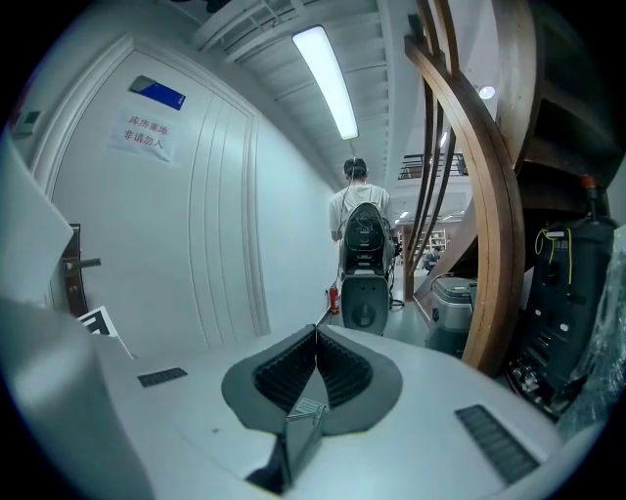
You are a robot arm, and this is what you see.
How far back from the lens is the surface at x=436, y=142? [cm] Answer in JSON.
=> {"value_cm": 84.6}
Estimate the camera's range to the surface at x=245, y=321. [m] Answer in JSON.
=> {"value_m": 0.908}
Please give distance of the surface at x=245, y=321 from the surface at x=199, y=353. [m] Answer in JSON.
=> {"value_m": 0.369}
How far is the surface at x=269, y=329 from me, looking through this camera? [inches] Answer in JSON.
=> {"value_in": 41.6}
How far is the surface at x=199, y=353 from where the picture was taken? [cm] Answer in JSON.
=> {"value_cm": 57.3}
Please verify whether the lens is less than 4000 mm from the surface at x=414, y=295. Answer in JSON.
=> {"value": true}
